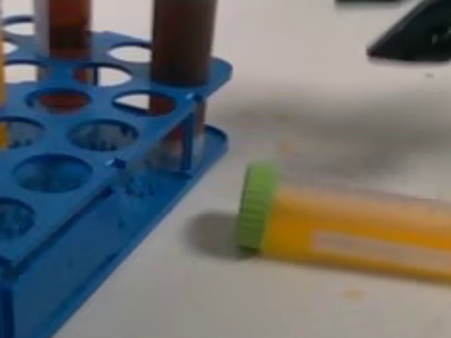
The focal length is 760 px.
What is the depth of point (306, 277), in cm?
29.1
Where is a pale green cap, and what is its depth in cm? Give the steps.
Pixel: (262, 174)
Edge pixels: (248, 249), (265, 163)
Span in pixels = sqrt((265 - 248)^2 + (249 - 163)^2) = 88 px
Physical span: about 3.5 cm
Depth = focal length * physical span / span in pixels = 760 * 3.5 / 88 = 30.2 cm
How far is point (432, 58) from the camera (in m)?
0.308
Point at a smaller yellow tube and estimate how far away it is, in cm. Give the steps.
Pixel: (306, 222)
Edge pixels: (364, 268), (380, 193)
Span in pixels = sqrt((380 - 364)^2 + (268 - 193)^2) = 77 px
Physical span: about 3.1 cm
Depth = focal length * physical span / span in pixels = 760 * 3.1 / 77 = 30.6 cm
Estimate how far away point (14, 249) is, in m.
0.224
